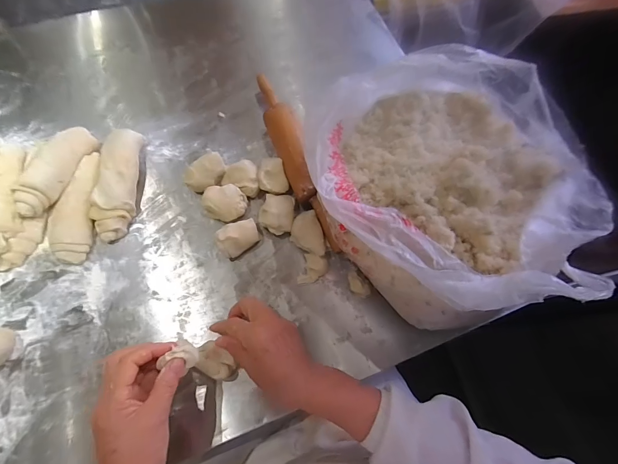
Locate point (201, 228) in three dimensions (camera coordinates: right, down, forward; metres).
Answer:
(-0.162, -0.006, 0.480)

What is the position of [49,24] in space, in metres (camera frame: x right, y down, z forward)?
(-0.516, -0.412, 0.632)

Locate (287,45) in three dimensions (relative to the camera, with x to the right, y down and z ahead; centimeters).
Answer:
(-4.1, -36.0, 61.4)

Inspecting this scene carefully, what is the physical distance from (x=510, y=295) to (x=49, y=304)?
1.775 ft

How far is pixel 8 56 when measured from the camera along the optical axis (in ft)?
1.887

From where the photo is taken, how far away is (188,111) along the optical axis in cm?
55.9

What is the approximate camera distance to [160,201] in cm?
49.1

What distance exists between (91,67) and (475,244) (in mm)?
689

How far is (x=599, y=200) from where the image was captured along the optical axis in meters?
0.301

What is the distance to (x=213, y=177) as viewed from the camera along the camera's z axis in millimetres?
486

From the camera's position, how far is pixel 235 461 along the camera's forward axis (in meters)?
0.468

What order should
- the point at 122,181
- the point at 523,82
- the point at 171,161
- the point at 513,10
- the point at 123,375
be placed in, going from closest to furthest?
the point at 123,375 < the point at 523,82 < the point at 122,181 < the point at 171,161 < the point at 513,10

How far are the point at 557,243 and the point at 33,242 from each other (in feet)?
2.093

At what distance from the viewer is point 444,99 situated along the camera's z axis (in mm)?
453

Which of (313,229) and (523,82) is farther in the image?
(313,229)

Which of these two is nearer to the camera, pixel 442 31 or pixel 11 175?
pixel 11 175

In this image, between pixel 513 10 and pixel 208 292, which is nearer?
pixel 208 292

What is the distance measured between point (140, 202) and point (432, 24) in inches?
28.17

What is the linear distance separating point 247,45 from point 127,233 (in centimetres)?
41.8

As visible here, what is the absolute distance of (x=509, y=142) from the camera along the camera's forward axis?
406mm

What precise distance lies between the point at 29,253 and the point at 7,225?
45 millimetres

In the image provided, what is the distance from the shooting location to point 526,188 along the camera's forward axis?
385 mm

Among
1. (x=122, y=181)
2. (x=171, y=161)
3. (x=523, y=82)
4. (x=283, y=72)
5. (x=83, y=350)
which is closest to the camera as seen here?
(x=523, y=82)
